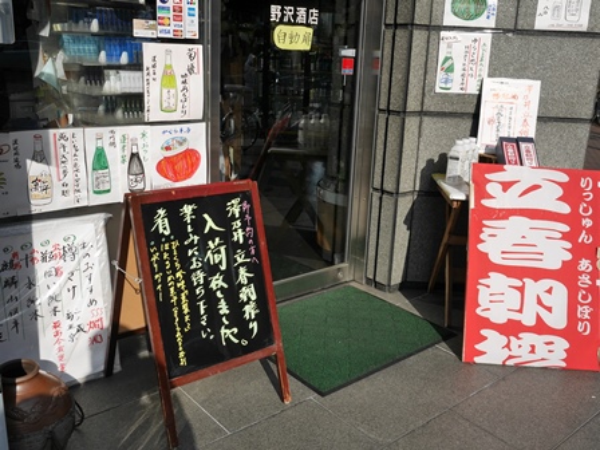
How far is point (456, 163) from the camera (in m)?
3.049
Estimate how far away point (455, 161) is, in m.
3.049
